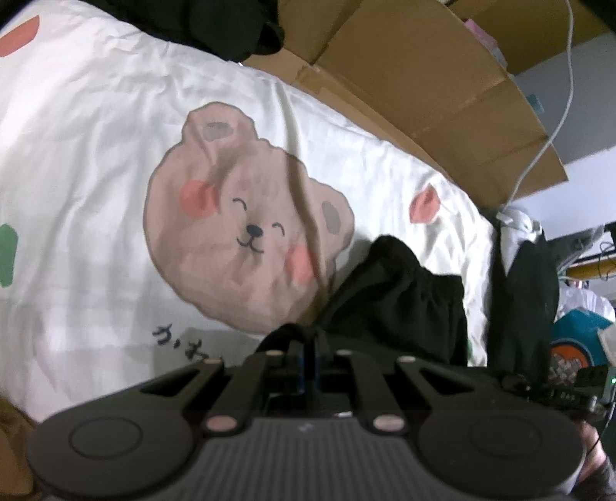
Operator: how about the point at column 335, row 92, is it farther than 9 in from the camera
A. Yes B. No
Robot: A
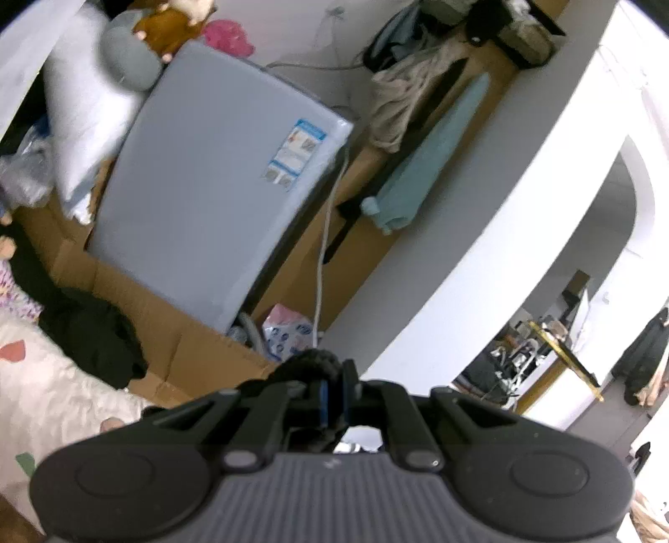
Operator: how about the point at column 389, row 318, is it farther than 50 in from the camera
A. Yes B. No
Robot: B
